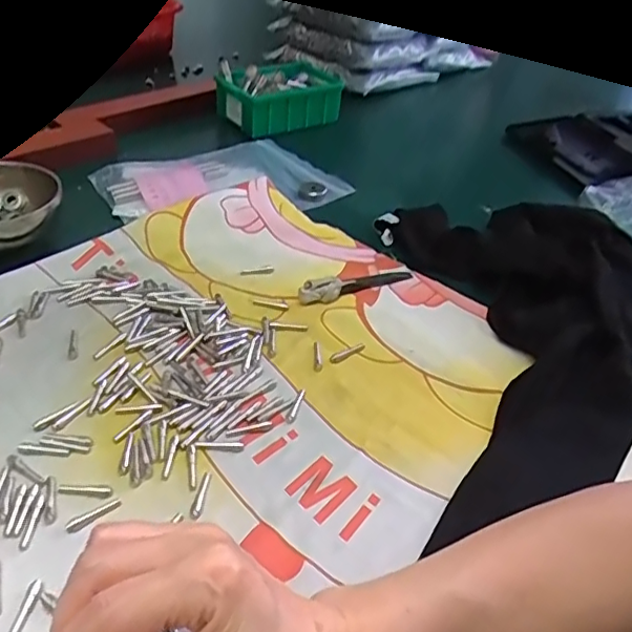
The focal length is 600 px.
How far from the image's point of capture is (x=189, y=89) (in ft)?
2.454

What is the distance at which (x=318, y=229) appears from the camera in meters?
0.568

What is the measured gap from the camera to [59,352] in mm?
416

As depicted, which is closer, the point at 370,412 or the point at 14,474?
the point at 14,474

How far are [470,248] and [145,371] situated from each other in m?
0.287

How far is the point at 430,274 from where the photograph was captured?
0.532m

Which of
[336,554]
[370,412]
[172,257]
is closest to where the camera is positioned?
[336,554]

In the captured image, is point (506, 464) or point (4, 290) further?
point (4, 290)

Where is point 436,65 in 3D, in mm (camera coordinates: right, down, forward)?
(186, -386, 927)

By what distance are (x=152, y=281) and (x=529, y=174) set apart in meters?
0.491

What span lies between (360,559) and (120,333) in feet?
0.766

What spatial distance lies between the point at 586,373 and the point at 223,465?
0.249 meters

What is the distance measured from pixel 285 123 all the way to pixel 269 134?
0.096 ft

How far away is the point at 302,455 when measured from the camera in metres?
0.367

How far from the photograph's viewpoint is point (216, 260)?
1.687 ft

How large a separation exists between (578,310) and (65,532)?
37.3 centimetres

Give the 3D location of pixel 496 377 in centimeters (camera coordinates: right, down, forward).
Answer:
(12.5, 4.3, 41.8)

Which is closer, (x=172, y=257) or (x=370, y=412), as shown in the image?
(x=370, y=412)

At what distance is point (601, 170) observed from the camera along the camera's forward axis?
717mm

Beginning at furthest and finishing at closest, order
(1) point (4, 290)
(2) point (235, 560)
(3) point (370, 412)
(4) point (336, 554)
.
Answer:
(1) point (4, 290) > (3) point (370, 412) > (4) point (336, 554) > (2) point (235, 560)

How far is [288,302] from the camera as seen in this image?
479 mm

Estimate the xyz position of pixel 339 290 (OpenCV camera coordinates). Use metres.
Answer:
(0.019, -0.021, 0.481)

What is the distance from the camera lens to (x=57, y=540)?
0.309 meters
